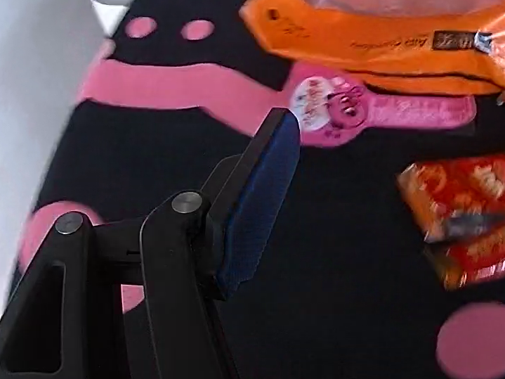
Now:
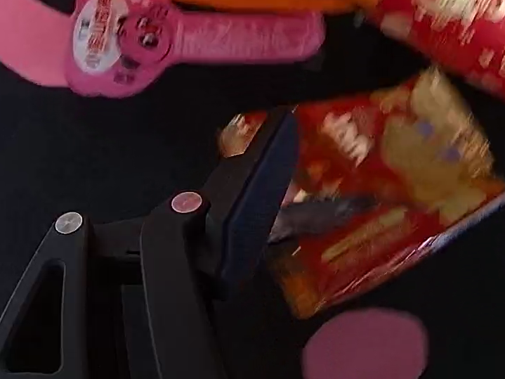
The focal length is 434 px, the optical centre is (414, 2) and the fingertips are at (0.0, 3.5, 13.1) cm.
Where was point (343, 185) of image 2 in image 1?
[484, 209]
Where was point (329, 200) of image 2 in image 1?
[473, 217]
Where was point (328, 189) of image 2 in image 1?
[473, 211]
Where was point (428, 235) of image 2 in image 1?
out of view
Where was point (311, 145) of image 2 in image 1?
[464, 183]
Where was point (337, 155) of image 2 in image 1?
[482, 190]
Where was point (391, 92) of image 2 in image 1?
out of view
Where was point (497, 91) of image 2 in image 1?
out of view
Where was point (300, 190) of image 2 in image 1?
[453, 210]
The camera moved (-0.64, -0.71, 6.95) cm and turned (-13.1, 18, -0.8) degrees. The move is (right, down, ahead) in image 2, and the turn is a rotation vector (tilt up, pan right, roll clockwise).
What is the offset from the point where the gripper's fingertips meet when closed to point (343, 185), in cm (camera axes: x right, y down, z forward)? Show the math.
Match in image 1: (484, 209)
Lens distortion: too large to triangulate
Depth by eye ≈ 12.5 cm
Right of the camera ≈ -2.2 cm
Down from the camera ≈ 5.7 cm
From the fingertips = (right, down, depth) - fingertips = (-2.2, 5.7, 12.5) - (0.0, 3.5, 13.1) = (-2.2, 2.2, -0.6) cm
If I closed now, would that point be between the fingertips? no
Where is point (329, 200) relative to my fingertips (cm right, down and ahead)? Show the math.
Match in image 1: (473, 217)
Lens distortion: too large to triangulate
Depth by eye ≈ 11.8 cm
Right of the camera ≈ -2.5 cm
Down from the camera ≈ 5.9 cm
From the fingertips = (right, down, depth) - fingertips = (-2.5, 5.9, 11.8) - (0.0, 3.5, 13.1) = (-2.5, 2.4, -1.3) cm
If I closed now, would that point be between the fingertips? no
